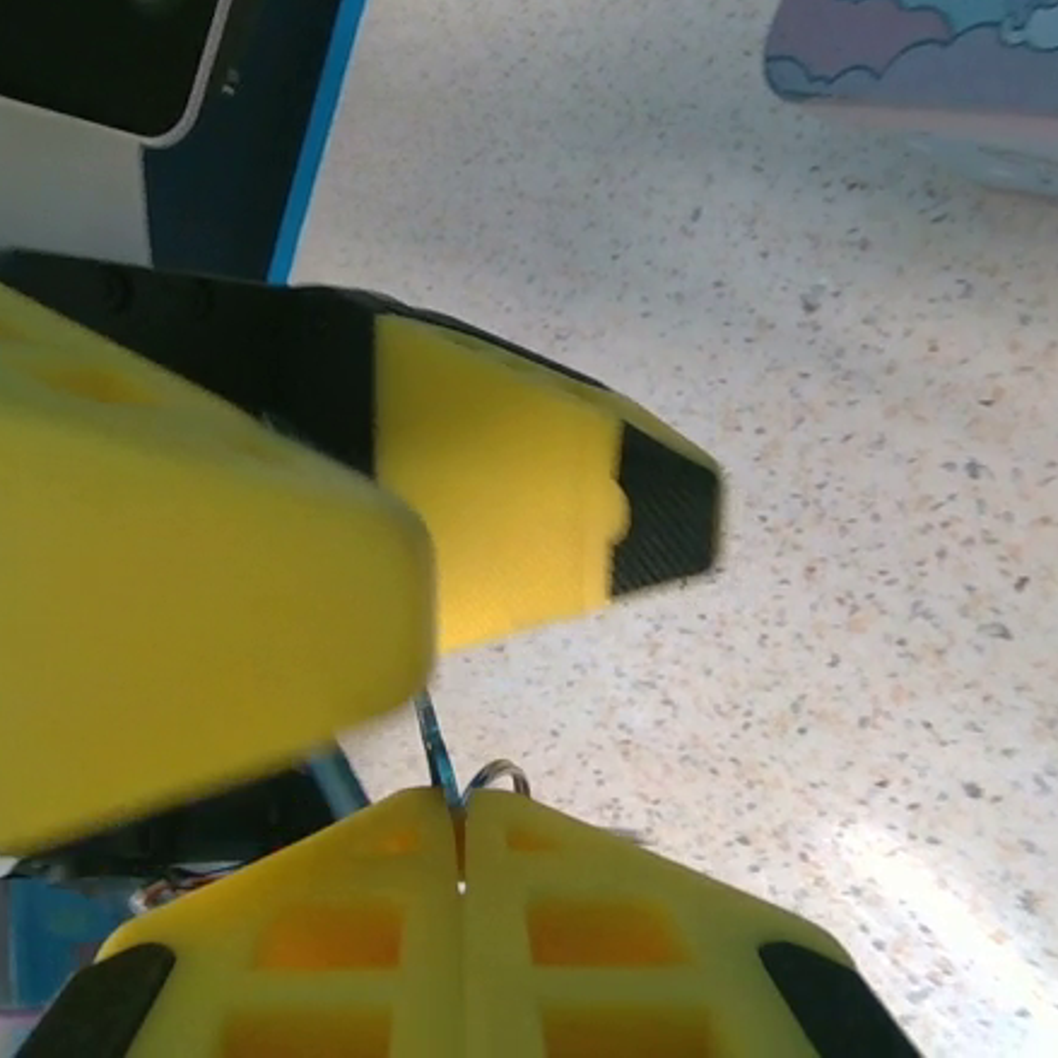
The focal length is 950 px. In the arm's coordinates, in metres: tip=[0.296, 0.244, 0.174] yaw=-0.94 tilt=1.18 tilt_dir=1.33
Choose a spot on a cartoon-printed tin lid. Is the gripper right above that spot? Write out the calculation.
Cartoon-printed tin lid: pixel (984, 8)
Where the gripper would land: (463, 839)
Gap right in the image ≈ 0.027 m
Gap up in the image ≈ 0.129 m
Image right, in the arm's axes = (cos(yaw), sin(yaw)) = (cos(-0.94), sin(-0.94)) = (0.590, -0.808)
Image up, in the arm's axes = (-sin(yaw), cos(yaw)) = (0.808, 0.590)
Move = gap right · image right + gap up · image up = 0.027 · (0.590, -0.808) + 0.129 · (0.808, 0.590) = (0.120, 0.054) m
Target = tip + move = (0.296, 0.244) + (0.120, 0.054) = (0.416, 0.298) m
Distance to move = √(0.120² + 0.054²) = 0.132 m
Lined up (within 0.02 m)? 0.132 ≥ 0.02, so no
